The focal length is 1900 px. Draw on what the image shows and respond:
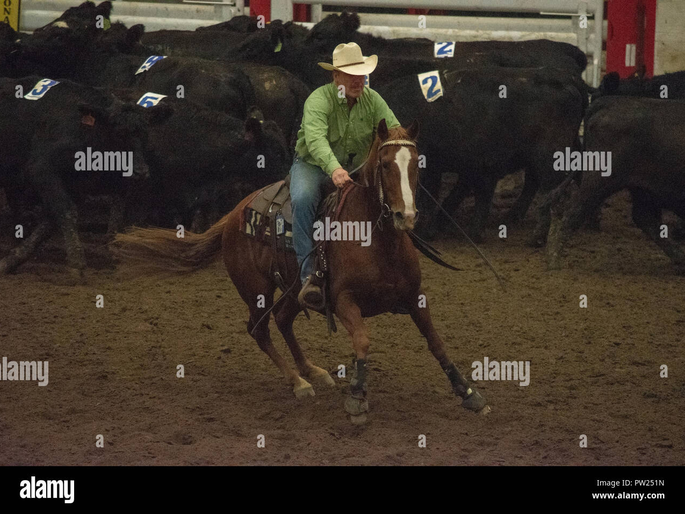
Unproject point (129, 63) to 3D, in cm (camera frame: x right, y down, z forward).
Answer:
(-221, -201, 1973)

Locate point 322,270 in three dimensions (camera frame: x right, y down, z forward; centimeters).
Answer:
(-10, 7, 986)

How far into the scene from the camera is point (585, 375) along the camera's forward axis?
1132 centimetres

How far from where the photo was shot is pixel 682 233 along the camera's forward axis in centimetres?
1727

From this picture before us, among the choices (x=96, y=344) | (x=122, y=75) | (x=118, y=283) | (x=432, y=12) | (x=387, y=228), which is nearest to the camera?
(x=387, y=228)

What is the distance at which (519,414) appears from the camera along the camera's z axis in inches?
396

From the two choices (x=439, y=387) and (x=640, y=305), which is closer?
(x=439, y=387)

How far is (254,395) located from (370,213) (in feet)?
5.57

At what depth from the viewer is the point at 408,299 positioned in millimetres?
9711

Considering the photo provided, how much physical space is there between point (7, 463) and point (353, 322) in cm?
190

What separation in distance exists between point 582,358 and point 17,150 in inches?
256

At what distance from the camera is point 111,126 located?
15937 mm

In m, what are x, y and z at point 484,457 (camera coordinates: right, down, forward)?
(0.66, 0.93, 8.83)

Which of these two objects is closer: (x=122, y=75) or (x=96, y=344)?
(x=96, y=344)

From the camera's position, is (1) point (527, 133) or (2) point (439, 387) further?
(1) point (527, 133)

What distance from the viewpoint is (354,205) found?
973 centimetres

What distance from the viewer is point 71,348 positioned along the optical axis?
1237cm

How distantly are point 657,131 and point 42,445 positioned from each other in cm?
823

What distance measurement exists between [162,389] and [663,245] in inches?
263

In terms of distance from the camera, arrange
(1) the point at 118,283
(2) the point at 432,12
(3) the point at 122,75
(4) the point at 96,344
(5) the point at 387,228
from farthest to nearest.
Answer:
1. (2) the point at 432,12
2. (3) the point at 122,75
3. (1) the point at 118,283
4. (4) the point at 96,344
5. (5) the point at 387,228

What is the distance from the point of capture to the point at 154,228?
1220 cm

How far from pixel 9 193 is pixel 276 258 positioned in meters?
7.71

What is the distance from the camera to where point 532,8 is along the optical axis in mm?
22297
